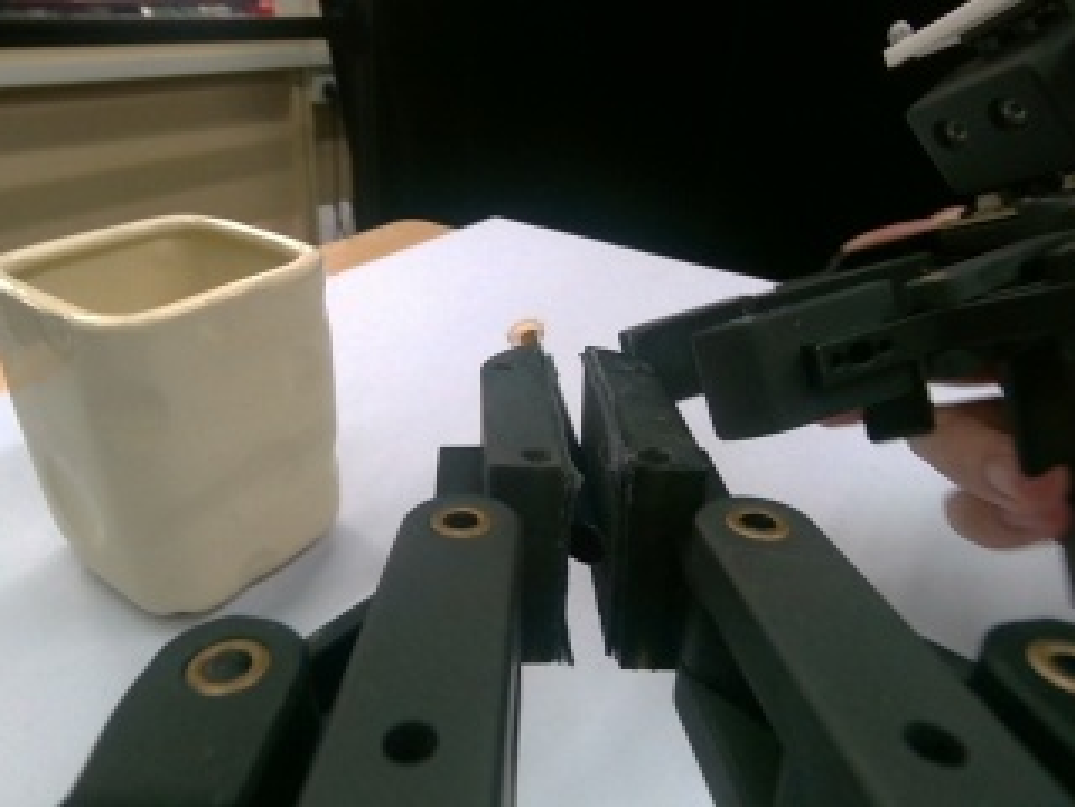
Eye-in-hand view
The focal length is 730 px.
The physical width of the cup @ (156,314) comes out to 9.6 centimeters.
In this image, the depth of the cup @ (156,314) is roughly 18.6 centimeters.
